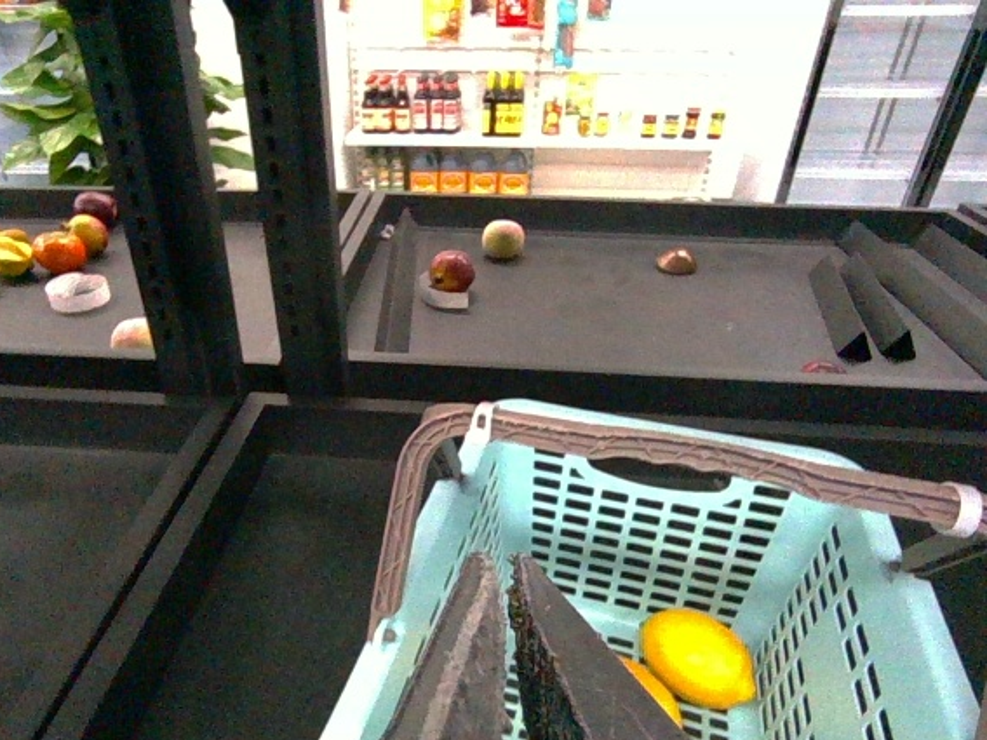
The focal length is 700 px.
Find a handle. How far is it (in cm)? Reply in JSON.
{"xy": [949, 505], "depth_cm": 28.8}
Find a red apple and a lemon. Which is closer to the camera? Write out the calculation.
Red apple: pixel (451, 269), depth ≈ 116.7 cm
Lemon: pixel (691, 652), depth ≈ 50.4 cm
Depths: 50.4 < 116.7
Answer: lemon
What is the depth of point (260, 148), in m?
0.661
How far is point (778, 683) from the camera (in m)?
0.490
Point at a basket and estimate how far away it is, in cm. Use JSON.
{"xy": [853, 739], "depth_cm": 37.5}
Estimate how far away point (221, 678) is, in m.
0.557
